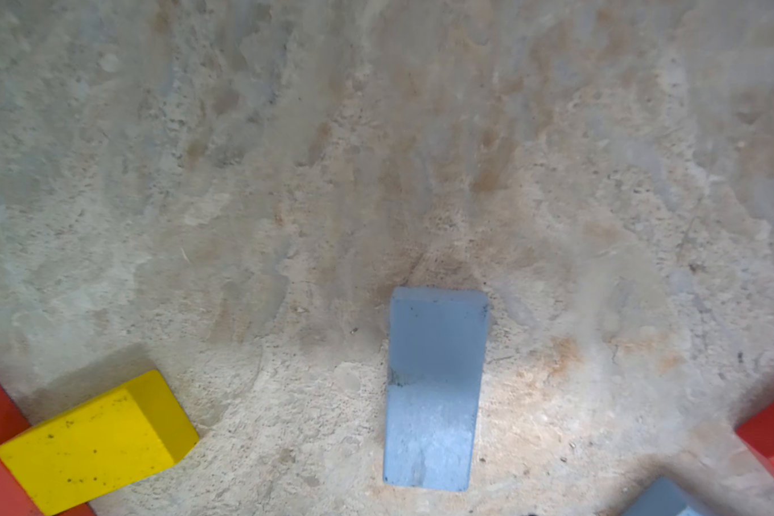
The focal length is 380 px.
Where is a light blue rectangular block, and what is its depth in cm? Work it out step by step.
Location: (433, 391)
Opposite edges: (387, 386), (479, 391)
Apparent span = sqrt((479 - 387)^2 + (391 - 386)^2) = 92 px
Actual span ≈ 2.7 cm
Depth = focal length * actual span / apparent span = 380 * 2.7 / 92 = 11.2 cm
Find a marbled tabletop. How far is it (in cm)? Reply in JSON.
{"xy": [414, 132], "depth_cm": 10.3}
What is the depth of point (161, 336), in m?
0.126
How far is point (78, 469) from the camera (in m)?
0.130
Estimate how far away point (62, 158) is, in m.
0.111
